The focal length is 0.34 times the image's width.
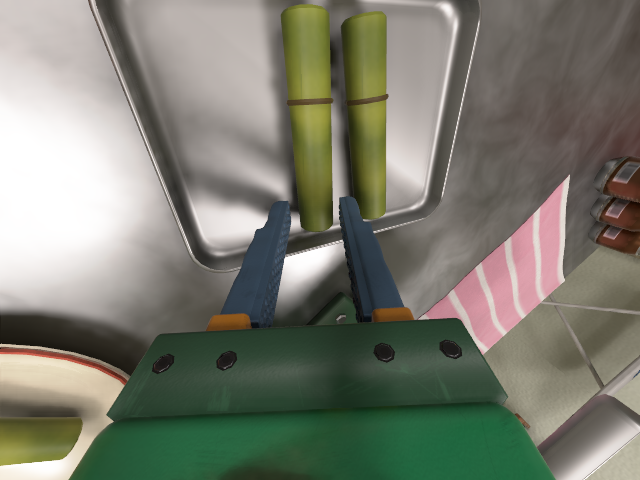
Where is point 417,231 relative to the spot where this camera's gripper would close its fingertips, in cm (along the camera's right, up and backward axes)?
(10.2, -1.2, -7.4)

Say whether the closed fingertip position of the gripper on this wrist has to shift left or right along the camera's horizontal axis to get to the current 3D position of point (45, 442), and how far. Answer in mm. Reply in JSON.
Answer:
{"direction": "left", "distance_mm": 175}

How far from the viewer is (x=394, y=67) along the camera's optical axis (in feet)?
0.51

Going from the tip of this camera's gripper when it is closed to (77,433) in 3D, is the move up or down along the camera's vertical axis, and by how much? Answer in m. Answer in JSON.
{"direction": "down", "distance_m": 0.157}

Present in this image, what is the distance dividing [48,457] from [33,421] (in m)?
0.03

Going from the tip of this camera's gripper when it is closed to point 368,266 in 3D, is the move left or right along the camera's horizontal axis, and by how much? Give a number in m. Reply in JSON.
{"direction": "right", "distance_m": 0.023}

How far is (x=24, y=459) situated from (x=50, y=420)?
0.065ft

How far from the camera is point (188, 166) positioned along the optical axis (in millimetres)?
137

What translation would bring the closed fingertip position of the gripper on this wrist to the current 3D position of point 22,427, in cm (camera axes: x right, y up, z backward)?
(-18.5, -14.0, 1.5)

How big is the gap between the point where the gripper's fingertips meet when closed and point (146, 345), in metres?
0.16

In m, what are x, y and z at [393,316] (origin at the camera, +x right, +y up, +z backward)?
(0.023, -0.024, -0.074)

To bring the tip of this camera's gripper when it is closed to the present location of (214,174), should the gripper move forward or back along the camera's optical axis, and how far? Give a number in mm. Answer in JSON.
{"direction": "back", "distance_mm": 23}

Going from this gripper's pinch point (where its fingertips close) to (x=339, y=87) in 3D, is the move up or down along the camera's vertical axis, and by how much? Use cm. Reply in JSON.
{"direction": "up", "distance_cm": 7.4}

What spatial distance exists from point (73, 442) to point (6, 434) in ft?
0.12

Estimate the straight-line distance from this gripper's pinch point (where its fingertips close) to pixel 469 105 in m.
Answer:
0.16

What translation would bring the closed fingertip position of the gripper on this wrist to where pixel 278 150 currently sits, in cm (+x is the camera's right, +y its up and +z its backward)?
(-2.3, 3.6, 1.5)

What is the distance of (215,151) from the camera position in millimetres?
139

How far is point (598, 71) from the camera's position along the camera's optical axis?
237 millimetres

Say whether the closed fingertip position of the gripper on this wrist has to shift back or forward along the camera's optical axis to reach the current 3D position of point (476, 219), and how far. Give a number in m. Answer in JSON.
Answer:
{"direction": "forward", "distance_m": 0.103}

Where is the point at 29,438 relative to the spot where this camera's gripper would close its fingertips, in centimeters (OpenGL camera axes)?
(-18.0, -14.6, 1.6)
